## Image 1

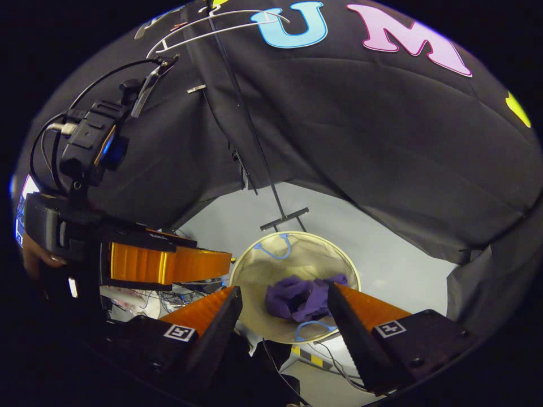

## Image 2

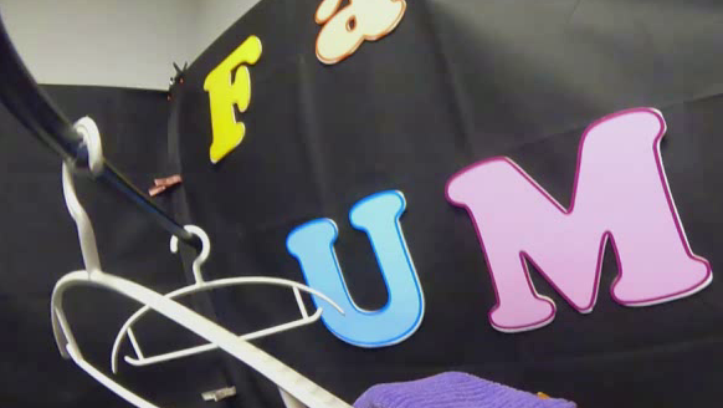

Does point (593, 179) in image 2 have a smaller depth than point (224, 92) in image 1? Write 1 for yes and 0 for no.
1
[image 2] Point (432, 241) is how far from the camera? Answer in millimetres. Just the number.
616
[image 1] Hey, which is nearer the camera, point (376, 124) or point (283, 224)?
point (376, 124)
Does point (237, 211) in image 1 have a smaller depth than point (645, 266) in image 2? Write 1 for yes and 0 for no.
0
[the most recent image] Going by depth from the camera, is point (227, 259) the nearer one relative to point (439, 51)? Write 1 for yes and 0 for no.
0
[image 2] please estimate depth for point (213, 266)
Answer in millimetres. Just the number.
1037
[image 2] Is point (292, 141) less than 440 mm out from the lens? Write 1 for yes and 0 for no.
0
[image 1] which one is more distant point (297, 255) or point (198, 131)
point (198, 131)
